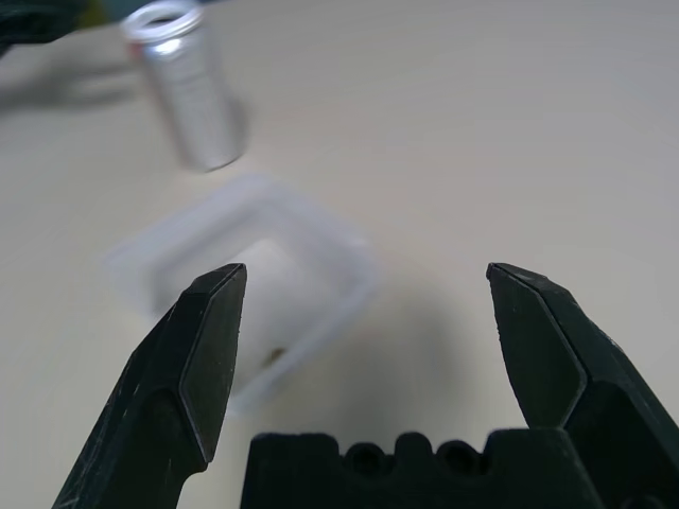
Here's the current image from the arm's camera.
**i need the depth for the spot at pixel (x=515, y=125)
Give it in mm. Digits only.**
364

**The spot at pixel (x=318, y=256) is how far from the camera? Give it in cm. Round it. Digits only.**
26

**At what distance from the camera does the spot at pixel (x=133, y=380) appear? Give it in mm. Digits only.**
79

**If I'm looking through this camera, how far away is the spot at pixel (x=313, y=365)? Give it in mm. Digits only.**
211

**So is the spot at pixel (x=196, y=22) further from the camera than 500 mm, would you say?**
no

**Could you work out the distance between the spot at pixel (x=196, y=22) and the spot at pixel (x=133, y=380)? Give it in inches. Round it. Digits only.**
11

